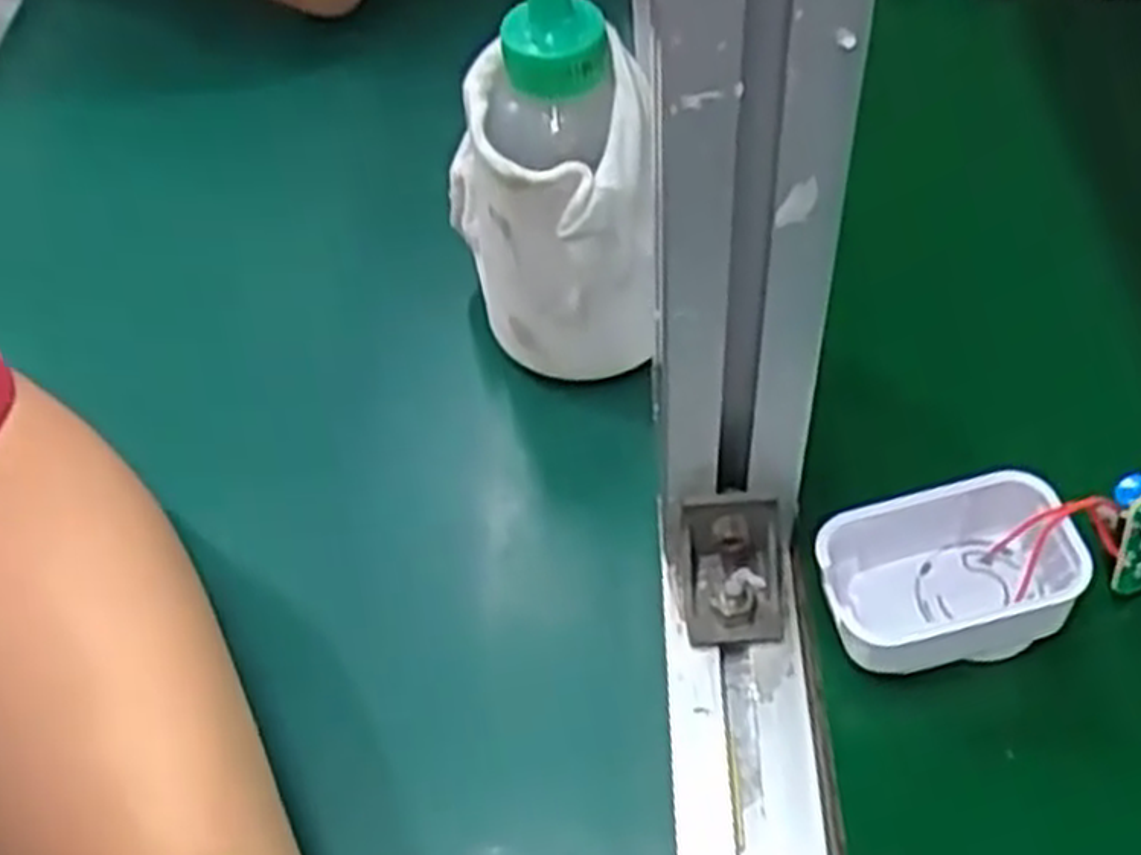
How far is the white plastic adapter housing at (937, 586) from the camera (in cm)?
33.8
